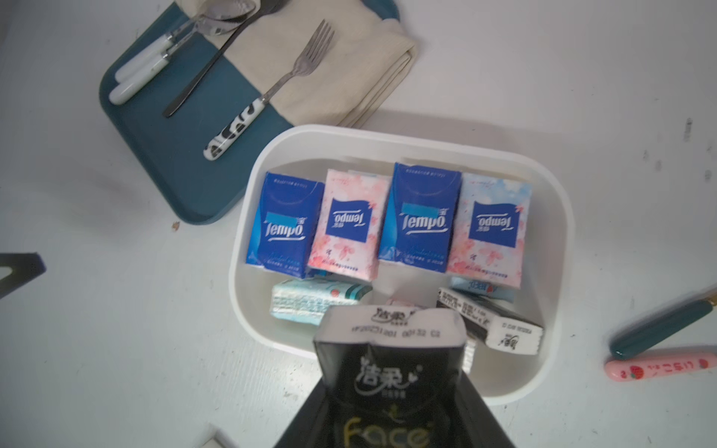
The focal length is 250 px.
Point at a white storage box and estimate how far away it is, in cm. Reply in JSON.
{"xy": [312, 148], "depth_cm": 22.1}
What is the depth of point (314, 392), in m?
0.08
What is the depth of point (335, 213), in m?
0.20
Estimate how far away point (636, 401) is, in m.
0.22
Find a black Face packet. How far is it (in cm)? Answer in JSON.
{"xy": [399, 364], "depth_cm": 6.4}
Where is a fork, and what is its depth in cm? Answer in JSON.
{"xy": [312, 55], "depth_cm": 26.3}
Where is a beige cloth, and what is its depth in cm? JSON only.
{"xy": [367, 62], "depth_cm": 24.9}
